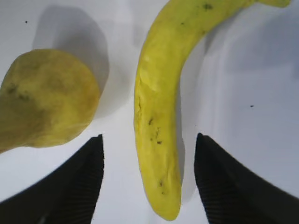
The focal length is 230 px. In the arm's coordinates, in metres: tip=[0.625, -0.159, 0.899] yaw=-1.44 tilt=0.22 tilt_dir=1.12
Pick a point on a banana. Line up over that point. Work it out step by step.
Banana: pixel (157, 126)
Going straight down, the gripper lands at: (157, 123)
Error right in the image: about 0.000 m
Error up in the image: about -0.002 m
Image right, in the arm's axes = (cos(yaw), sin(yaw)) = (cos(-1.44), sin(-1.44)) = (0.130, -0.991)
Image up, in the arm's axes = (-sin(yaw), cos(yaw)) = (0.991, 0.130)
Move = error right * image right + error up * image up = 0.000 * (0.130, -0.991) + (-0.002) * (0.991, 0.130) = (-0.002, 0.000) m
Target = tip + move = (0.625, -0.159) + (-0.002, 0.000) = (0.623, -0.159) m
Distance to move = sqrt((-0.002)^2 + 0.000^2) = 0.002 m
Lined up before moving (within 0.02 m)? 0.002 < 0.02, so yes
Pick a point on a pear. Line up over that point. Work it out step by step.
Pear: pixel (46, 107)
Going straight down, the gripper lands at: (157, 123)
Error right in the image: about -0.067 m
Error up in the image: about 0.016 m
Image right, in the arm's axes = (cos(yaw), sin(yaw)) = (cos(-1.44), sin(-1.44)) = (0.130, -0.991)
Image up, in the arm's axes = (-sin(yaw), cos(yaw)) = (0.991, 0.130)
Move = error right * image right + error up * image up = -0.067 * (0.130, -0.991) + 0.016 * (0.991, 0.130) = (0.007, 0.068) m
Target = tip + move = (0.625, -0.159) + (0.007, 0.068) = (0.632, -0.091) m
Distance to move = sqrt(0.007^2 + 0.068^2) = 0.068 m
Lined up before moving (within 0.02 m)? 0.068 >= 0.02, so no
